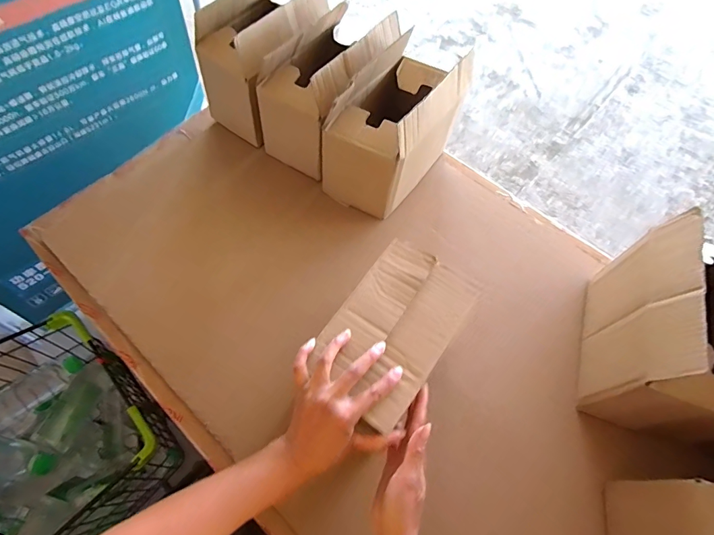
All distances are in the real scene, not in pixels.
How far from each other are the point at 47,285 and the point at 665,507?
1451 millimetres

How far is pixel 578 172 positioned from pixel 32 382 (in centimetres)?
210.8

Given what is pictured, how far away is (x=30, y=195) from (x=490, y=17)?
242.8 centimetres

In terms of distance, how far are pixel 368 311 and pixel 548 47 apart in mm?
2359

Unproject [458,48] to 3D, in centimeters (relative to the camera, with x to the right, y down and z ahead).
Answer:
(52.5, -116.4, 220.8)

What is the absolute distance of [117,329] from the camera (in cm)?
60.1

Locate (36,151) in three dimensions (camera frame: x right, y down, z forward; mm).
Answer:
(-743, -268, 870)

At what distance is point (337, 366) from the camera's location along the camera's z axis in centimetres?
45.9

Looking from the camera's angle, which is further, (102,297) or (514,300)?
(514,300)

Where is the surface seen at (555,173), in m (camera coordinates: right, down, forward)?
(0.871, -0.419, 1.895)

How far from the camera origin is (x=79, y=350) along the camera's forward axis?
2.550 ft

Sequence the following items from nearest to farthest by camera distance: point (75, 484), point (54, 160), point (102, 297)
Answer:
point (102, 297), point (75, 484), point (54, 160)

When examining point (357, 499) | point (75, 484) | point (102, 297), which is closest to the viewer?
point (357, 499)

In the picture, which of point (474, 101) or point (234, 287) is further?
point (474, 101)

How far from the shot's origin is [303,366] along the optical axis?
17.61 inches

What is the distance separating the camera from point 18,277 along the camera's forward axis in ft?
3.468

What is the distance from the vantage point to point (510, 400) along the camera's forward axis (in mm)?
652

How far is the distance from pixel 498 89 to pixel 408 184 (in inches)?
64.20

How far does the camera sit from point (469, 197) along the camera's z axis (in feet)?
2.580

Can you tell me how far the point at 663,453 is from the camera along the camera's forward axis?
23.67 inches

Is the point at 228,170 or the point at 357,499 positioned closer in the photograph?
the point at 357,499

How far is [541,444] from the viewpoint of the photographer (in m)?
0.619

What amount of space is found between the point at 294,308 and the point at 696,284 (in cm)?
55.1
